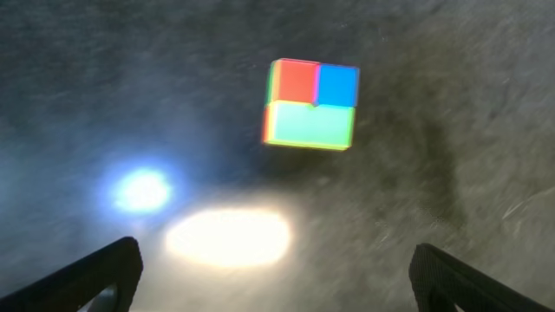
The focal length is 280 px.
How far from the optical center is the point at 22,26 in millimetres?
199

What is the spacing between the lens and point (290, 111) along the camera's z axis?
0.557 feet

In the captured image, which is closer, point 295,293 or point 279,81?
point 279,81

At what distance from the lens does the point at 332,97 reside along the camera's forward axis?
0.172m

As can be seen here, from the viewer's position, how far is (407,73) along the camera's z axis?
0.735 feet

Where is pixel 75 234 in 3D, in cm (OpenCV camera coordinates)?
(-14.6, 5.5, 20.5)

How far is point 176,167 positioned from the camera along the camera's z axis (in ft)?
0.690

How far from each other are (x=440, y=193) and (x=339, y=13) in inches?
6.48

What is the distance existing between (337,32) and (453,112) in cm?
11.4

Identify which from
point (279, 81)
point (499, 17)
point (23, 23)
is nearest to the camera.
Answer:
point (279, 81)

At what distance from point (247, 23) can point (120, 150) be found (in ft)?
0.436

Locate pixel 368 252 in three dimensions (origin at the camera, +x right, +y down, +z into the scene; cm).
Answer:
(7.4, 7.5, 22.5)

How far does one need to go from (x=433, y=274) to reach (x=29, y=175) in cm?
25.3

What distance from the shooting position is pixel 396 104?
0.225 metres

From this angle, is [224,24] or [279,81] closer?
[279,81]

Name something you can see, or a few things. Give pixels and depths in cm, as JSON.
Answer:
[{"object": "cube", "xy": [312, 104], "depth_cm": 17.1}]

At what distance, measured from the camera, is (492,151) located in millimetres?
232

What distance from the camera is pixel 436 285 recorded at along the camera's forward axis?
8.2cm
